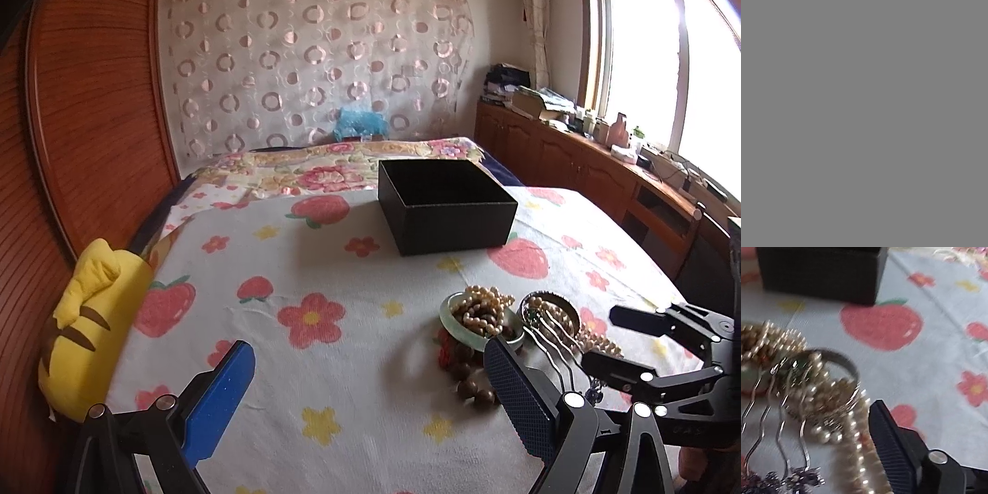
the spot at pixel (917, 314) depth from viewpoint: 257 mm
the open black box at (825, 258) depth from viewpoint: 225 mm
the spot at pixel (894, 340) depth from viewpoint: 228 mm
